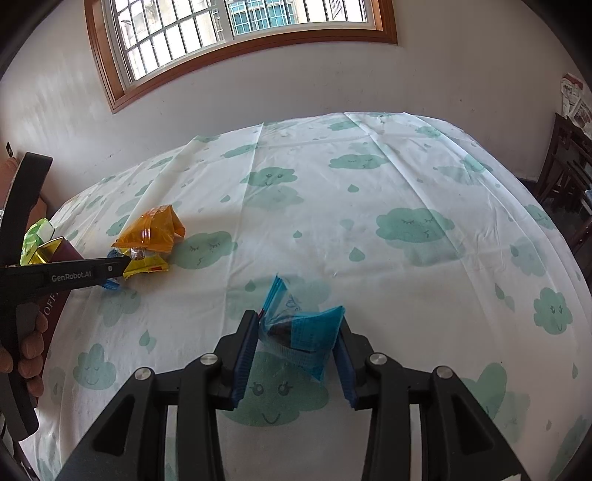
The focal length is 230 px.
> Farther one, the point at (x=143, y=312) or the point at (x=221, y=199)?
point at (x=221, y=199)
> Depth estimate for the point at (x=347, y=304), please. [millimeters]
134
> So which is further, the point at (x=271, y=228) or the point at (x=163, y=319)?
point at (x=271, y=228)
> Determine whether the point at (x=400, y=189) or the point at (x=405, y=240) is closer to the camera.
point at (x=405, y=240)
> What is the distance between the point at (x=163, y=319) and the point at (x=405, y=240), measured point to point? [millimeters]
192
